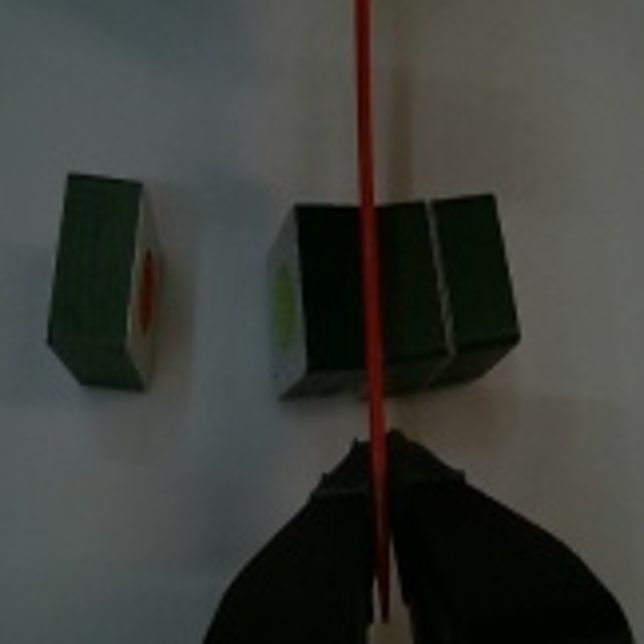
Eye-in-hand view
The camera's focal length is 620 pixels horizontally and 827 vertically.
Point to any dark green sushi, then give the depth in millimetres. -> x=435, y=296, 156mm
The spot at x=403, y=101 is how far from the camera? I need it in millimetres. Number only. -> 211
